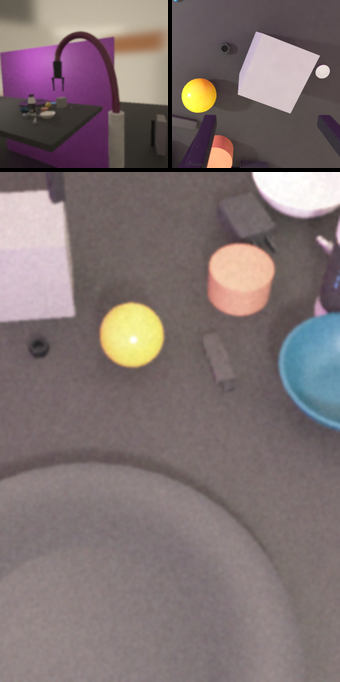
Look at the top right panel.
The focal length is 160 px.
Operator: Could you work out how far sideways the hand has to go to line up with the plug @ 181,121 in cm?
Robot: 10.1 cm to the left
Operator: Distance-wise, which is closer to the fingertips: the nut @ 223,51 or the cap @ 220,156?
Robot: the nut
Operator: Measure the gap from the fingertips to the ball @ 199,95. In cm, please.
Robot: 10.5 cm
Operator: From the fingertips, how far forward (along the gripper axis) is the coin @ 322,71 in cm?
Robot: 11.8 cm
